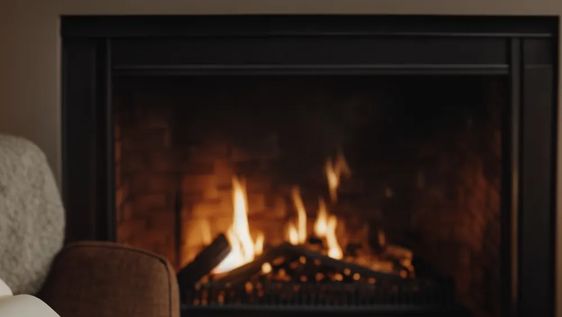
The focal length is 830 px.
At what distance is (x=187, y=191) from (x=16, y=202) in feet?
2.40

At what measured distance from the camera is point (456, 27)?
2.16 metres

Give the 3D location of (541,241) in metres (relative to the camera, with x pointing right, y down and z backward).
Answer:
(0.69, 0.22, -2.18)

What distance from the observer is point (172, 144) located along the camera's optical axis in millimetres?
2477

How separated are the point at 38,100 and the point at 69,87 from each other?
0.09 meters

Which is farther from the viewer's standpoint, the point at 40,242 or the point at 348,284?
the point at 348,284

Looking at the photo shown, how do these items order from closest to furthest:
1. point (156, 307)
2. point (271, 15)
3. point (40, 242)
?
point (156, 307) < point (40, 242) < point (271, 15)

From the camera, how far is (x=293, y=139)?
2468mm

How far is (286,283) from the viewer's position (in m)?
2.33

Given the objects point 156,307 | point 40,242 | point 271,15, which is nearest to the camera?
point 156,307

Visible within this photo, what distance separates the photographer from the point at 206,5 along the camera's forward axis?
7.11ft

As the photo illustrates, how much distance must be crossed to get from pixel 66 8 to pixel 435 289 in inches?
49.1

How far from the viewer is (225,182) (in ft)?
8.19

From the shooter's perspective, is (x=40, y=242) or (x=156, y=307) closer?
(x=156, y=307)

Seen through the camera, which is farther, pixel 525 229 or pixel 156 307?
pixel 525 229

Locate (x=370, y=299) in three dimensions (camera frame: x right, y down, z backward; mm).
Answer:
(251, 393, -2306)

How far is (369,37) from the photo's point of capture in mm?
2173

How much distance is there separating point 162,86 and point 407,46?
73cm

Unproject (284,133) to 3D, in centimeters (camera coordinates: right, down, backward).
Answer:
(1, -7, -247)

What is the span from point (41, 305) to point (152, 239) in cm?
124

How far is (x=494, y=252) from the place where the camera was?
2.32m

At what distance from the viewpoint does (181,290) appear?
238cm

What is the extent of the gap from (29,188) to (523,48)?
4.21 feet
